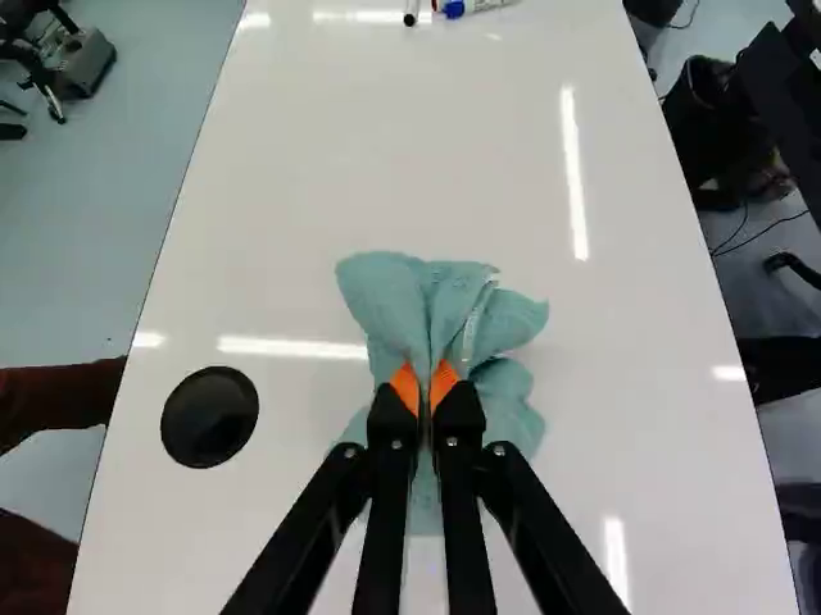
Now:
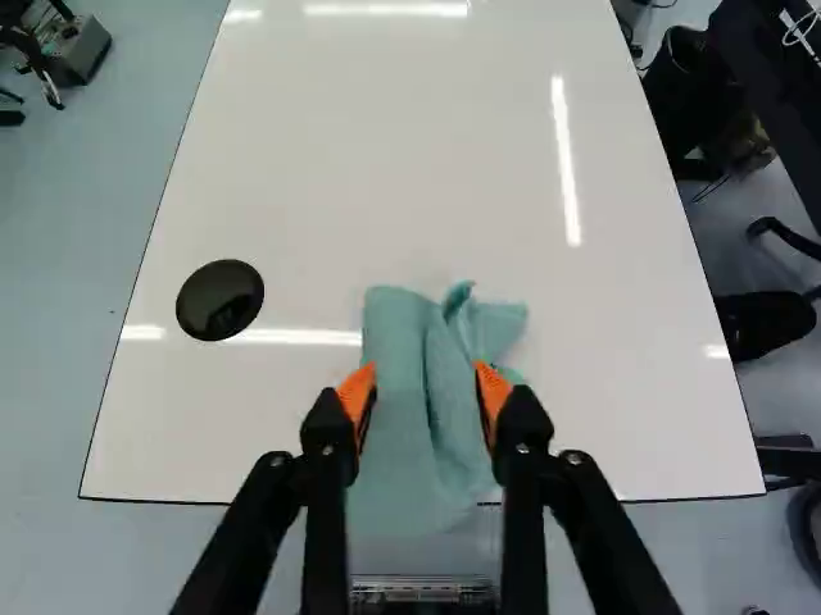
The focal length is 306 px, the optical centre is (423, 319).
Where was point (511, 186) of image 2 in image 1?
[535, 284]
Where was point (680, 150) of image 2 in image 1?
[696, 181]
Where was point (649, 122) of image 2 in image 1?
[688, 206]
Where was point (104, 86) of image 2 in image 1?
[108, 100]
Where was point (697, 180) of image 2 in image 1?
[713, 211]
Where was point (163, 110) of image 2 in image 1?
[167, 127]
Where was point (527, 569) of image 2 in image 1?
on the gripper
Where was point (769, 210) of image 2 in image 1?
[788, 247]
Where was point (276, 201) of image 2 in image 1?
[273, 297]
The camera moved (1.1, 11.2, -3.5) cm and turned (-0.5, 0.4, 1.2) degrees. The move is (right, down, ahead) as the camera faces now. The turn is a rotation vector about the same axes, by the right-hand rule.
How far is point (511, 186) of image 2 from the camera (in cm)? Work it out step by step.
In image 1: (535, 284)
Lens distortion: small
Without the rotation = (535, 284) rotated by (0.5, -0.4, -1.2) degrees = (532, 279)
Shift in y = 279 − 186 = 93 px
Pixels from centre = 279 − 319 = -40 px
Depth = (focal length × move down − pixels from centre × move ahead) / shift = (306 × 11.2 − (-40) × (-3.5)) / 93 = (3427.2 − 140) / 93 = 3287.2 / 93 = 35.3 cm
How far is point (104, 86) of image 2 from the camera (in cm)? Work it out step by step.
In image 1: (108, 100)
Lens distortion: too large to triangulate
Depth by eye ≈ 152.4 cm
